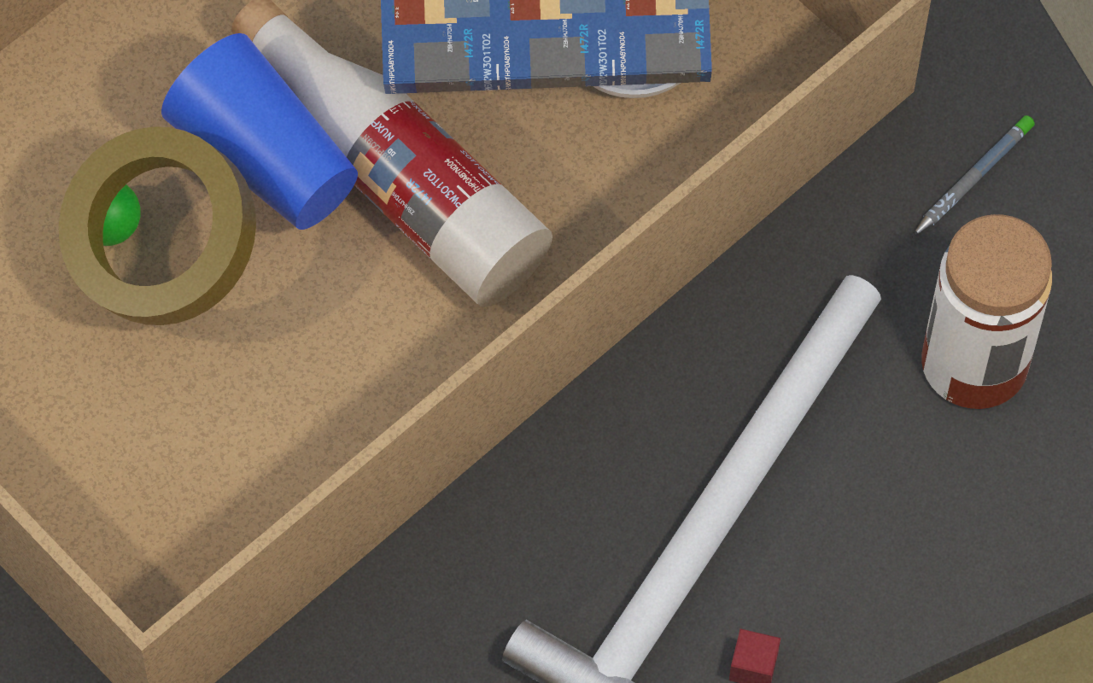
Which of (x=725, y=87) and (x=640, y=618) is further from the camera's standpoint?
(x=725, y=87)

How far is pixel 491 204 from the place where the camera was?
2.377 meters

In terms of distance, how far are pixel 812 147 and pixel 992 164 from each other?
0.382 feet

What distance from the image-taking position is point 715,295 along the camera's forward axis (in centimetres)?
242.2

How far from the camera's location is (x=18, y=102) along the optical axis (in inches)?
97.24

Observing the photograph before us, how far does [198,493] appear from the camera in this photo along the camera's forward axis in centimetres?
236.0

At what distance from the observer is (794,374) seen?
237.3 cm

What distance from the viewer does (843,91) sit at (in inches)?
94.00

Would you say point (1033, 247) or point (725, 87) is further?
point (725, 87)

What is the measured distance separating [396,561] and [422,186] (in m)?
0.218

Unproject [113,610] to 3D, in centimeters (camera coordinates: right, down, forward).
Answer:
(-23.1, 14.3, 220.1)

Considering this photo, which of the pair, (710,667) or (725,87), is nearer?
(710,667)

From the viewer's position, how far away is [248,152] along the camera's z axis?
7.805 ft

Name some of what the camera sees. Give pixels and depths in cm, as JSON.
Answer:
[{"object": "cup", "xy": [260, 131], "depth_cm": 237.6}]

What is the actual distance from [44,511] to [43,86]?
0.278 m

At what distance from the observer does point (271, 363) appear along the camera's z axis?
2396mm

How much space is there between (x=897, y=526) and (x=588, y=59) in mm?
322

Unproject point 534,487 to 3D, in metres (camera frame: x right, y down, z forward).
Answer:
(-0.007, 0.084, 2.367)
